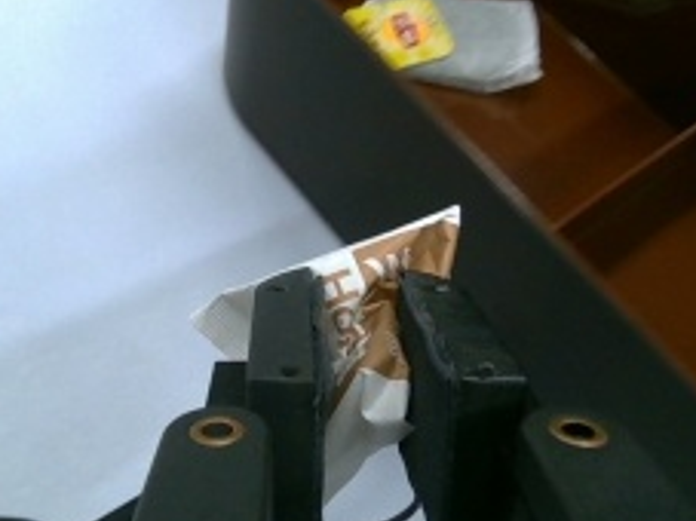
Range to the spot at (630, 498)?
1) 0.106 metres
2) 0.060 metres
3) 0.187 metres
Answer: 2
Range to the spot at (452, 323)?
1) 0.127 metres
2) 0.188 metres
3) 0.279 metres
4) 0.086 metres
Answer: 4
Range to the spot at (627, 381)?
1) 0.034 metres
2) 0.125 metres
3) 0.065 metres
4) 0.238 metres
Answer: 2
